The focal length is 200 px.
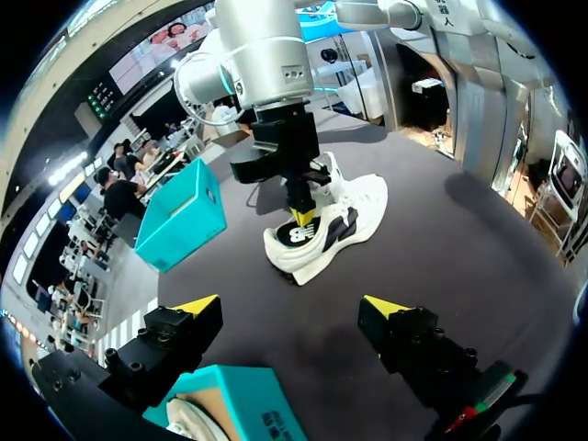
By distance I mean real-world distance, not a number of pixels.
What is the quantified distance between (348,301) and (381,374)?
144mm

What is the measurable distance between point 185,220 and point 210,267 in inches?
5.89

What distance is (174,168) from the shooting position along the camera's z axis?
1.784m

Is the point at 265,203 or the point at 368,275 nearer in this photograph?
the point at 368,275

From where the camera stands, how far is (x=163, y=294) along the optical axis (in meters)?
0.496

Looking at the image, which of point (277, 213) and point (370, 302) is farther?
point (277, 213)

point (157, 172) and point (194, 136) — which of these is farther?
point (194, 136)

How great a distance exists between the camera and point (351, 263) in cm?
35.0

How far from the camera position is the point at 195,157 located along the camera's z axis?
228.4cm

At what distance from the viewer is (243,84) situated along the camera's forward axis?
169 mm

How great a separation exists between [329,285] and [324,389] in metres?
0.191

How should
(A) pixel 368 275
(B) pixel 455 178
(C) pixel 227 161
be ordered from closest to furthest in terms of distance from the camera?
1. (A) pixel 368 275
2. (B) pixel 455 178
3. (C) pixel 227 161

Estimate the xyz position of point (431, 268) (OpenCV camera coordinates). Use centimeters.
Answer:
(24.8, 7.7, 27.5)

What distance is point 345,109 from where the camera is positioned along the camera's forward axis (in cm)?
223.5

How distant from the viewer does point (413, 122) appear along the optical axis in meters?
1.740

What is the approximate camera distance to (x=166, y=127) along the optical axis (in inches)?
180.19

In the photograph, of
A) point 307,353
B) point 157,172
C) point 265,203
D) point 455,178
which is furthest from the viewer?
point 157,172

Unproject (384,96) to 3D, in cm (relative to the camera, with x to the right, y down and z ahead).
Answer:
(95.6, -132.6, 152.1)

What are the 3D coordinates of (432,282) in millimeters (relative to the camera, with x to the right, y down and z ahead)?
(242, 99, 261)

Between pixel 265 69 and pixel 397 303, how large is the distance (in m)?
0.373

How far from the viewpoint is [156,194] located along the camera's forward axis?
2.363ft

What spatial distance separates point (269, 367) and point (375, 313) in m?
0.295

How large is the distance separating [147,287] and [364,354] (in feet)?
8.410
